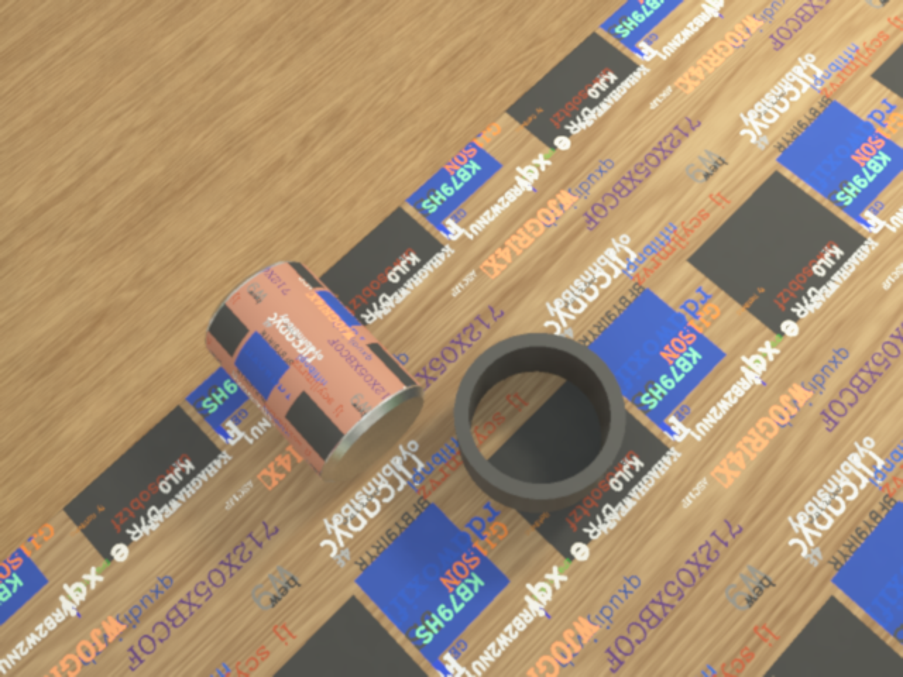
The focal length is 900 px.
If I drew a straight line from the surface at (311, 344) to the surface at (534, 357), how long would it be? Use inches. 5 inches.
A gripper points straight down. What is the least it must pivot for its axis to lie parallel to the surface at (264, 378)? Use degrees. 48 degrees.
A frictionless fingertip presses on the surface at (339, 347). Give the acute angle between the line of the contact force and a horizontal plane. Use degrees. 65 degrees.
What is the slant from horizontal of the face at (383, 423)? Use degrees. 89 degrees.
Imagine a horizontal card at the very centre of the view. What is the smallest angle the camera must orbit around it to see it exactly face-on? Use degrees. 19 degrees.
